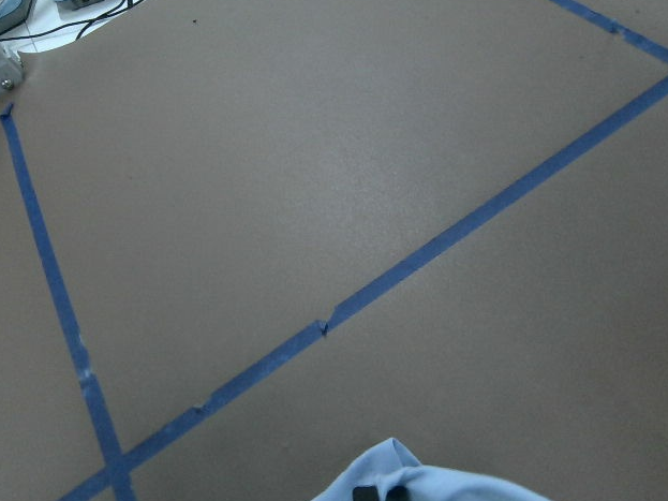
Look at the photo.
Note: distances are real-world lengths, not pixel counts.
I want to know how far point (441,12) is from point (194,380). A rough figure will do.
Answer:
32 centimetres
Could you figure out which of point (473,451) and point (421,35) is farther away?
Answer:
point (421,35)
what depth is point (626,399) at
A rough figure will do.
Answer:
21 centimetres
